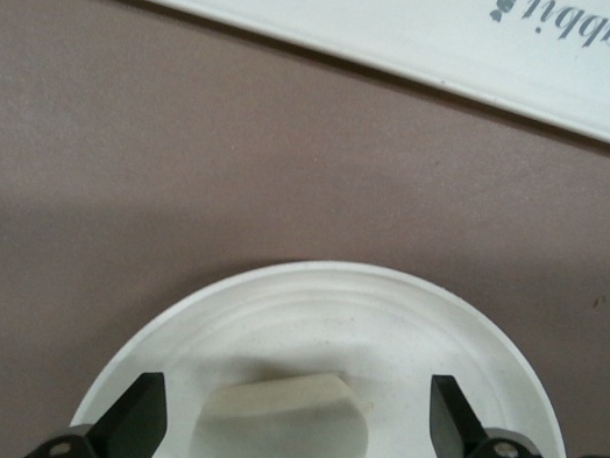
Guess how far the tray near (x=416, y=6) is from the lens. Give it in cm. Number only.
17.9

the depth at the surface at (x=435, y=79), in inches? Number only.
7.1

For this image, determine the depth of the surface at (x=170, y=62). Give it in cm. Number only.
18.0

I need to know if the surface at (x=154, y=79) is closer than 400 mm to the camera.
Yep

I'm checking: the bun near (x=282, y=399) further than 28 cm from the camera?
Nope

